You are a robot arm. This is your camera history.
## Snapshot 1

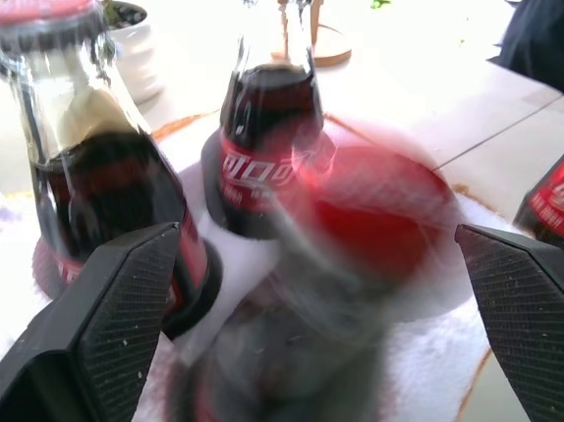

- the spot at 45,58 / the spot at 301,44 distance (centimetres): 10.5
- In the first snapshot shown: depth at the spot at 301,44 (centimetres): 17.2
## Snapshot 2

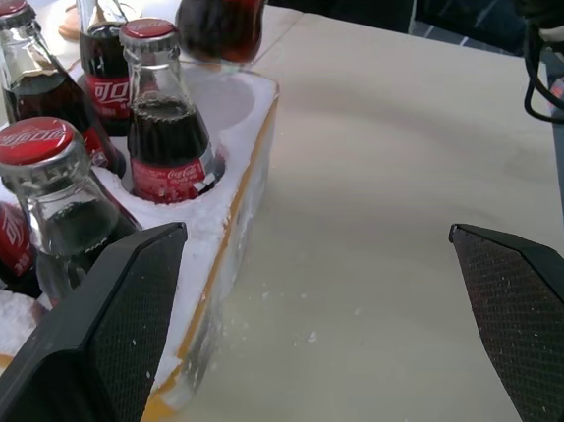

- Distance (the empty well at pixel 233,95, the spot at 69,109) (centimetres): 11.8
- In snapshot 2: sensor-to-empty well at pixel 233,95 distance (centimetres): 30.2
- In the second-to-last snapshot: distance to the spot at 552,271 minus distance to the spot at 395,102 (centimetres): -40.6
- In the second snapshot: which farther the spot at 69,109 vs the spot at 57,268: spot at 69,109
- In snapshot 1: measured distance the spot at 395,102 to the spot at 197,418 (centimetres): 43.4
